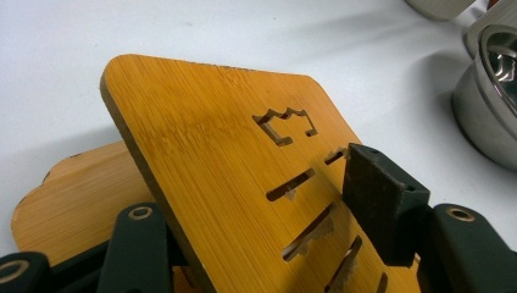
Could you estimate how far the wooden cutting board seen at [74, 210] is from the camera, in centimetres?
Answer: Looks like 10.1 cm.
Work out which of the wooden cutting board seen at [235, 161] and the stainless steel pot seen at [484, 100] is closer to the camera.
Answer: The wooden cutting board.
